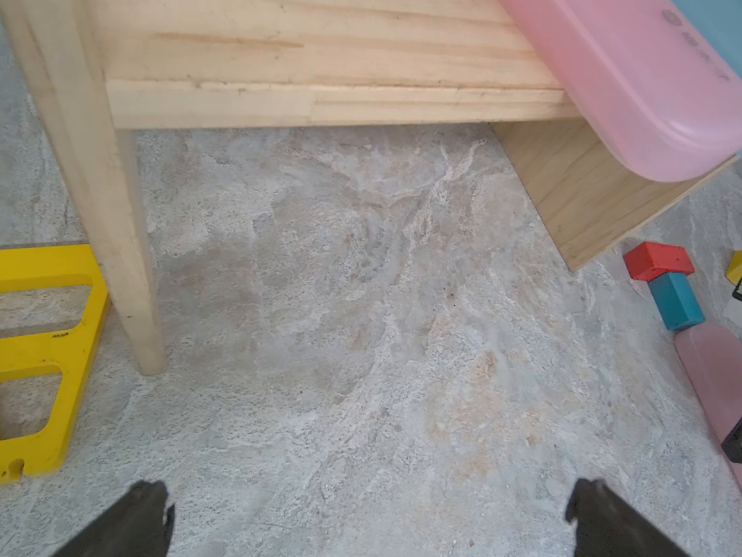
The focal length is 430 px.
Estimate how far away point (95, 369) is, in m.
0.258
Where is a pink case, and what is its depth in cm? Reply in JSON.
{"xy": [673, 114], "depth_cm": 14.5}
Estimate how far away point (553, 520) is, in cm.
30.7
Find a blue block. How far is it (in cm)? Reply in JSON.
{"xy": [682, 315], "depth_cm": 42.7}
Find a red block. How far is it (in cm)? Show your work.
Position in the image: (652, 258)
Endpoints: (626, 265), (687, 254)
Apparent span = sqrt((687 - 626)^2 + (265 - 254)^2) = 62 px
Physical span ≈ 6.9 cm
Distance from the camera = focal length * physical span / apparent span = 430 * 6.9 / 62 = 47.9 cm
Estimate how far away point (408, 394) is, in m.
0.315
